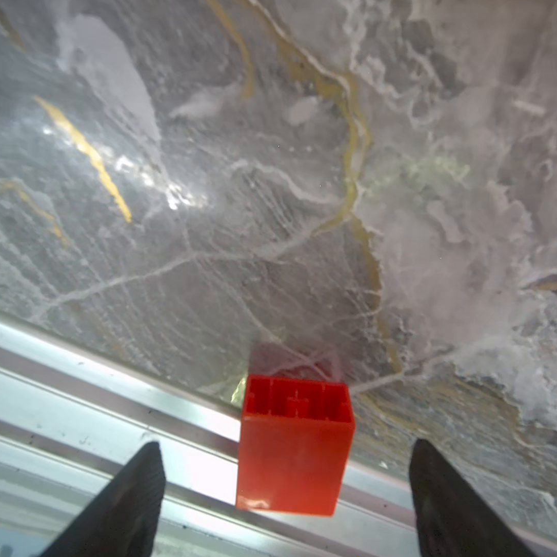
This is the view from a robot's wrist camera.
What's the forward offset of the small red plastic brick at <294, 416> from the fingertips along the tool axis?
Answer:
0.009 meters
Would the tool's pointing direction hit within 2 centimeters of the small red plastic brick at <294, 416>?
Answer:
Yes
